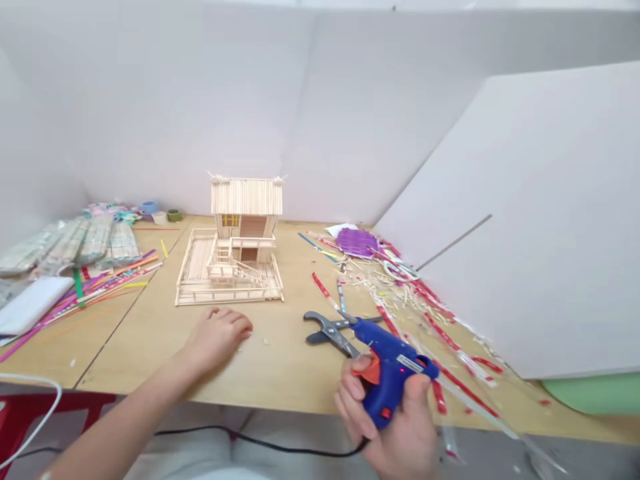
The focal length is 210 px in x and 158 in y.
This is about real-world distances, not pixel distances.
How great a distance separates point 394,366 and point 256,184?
0.42 meters

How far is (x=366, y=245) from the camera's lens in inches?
29.16

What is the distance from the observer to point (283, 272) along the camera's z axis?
55.7cm

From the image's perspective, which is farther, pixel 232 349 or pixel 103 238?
pixel 103 238

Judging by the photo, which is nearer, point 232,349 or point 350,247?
point 232,349

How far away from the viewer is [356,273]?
2.044 ft

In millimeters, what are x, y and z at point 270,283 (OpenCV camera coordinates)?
(-117, 142, 501)

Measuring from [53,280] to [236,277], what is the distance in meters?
0.41

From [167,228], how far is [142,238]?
0.10m

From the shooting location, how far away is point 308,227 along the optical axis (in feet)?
2.54

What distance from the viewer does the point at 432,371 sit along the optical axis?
0.869ft

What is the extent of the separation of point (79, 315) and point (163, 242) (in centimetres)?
29.1

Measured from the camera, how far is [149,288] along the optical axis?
0.38 metres

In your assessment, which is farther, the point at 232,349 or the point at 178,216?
the point at 178,216

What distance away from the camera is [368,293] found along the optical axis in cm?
56.6

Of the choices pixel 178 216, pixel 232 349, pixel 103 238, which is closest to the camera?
pixel 232 349

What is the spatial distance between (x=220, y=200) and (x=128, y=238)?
359mm

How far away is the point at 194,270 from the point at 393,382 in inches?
17.42

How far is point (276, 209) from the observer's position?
1.444ft

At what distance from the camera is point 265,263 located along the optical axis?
1.822 ft

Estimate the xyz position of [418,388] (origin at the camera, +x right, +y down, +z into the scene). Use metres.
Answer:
(0.088, 0.187, 0.240)

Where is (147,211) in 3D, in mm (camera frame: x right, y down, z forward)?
(-559, -130, 559)

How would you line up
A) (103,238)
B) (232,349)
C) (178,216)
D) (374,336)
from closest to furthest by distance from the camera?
(374,336) < (232,349) < (103,238) < (178,216)
